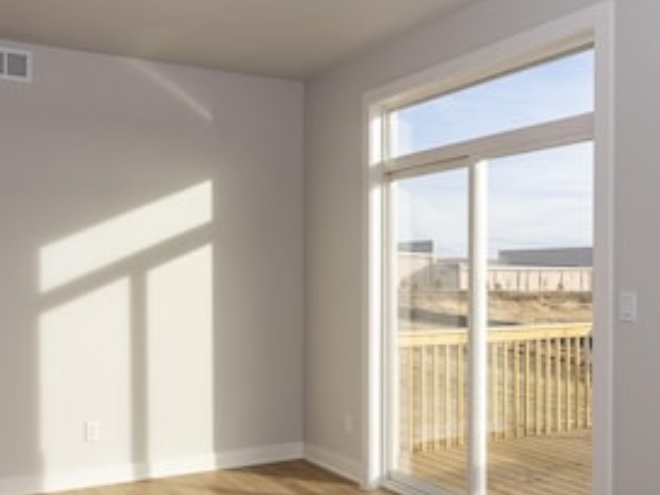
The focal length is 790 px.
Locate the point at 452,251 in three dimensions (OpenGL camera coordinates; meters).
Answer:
(0.71, -0.02, -4.52)

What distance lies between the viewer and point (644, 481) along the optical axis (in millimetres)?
3157

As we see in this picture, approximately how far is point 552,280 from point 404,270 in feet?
4.09

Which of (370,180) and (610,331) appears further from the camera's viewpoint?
(370,180)

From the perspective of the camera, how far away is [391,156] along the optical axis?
16.3 feet

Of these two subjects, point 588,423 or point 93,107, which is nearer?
point 588,423

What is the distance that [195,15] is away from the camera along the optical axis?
4.30m

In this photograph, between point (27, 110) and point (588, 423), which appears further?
point (27, 110)

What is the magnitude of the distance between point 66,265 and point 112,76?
49.2 inches

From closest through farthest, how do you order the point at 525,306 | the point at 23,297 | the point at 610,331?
the point at 610,331, the point at 525,306, the point at 23,297

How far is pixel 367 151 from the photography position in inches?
197

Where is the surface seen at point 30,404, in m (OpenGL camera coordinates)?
(-1.82, -0.95, -4.77)

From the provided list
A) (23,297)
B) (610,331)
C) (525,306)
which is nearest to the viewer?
(610,331)

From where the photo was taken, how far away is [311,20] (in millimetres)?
4378

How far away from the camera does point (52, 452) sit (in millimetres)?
4824

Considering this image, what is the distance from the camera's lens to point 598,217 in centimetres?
337

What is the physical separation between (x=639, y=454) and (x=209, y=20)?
3.08m

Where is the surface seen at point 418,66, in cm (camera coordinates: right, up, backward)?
(51, 103, -454)

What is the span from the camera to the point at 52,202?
488 centimetres

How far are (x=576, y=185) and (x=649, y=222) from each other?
533 millimetres

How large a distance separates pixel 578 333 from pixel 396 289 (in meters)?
1.45

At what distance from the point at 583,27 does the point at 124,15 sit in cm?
238

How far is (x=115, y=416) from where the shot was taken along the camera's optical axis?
502 cm
